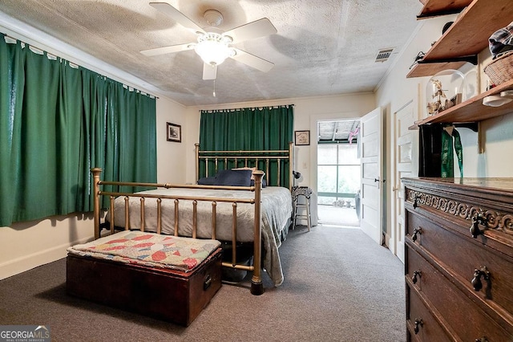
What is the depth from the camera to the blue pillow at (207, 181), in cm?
365.2
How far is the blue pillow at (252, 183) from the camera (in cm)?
372.7
